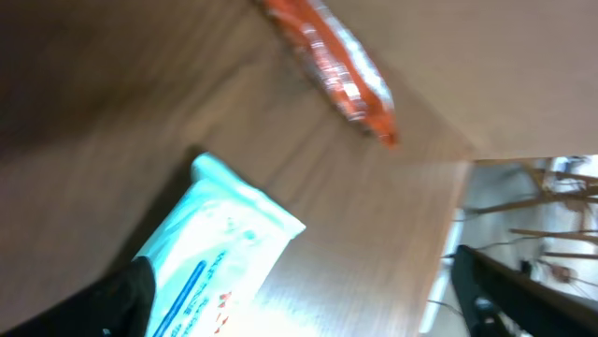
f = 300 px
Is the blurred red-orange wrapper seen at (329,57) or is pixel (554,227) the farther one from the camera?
pixel (554,227)

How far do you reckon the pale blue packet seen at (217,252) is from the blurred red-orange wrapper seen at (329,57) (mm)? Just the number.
173

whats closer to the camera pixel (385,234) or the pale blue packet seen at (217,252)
pale blue packet seen at (217,252)

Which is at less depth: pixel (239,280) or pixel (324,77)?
pixel (239,280)

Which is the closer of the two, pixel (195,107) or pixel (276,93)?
pixel (195,107)

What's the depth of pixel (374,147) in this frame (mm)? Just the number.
290

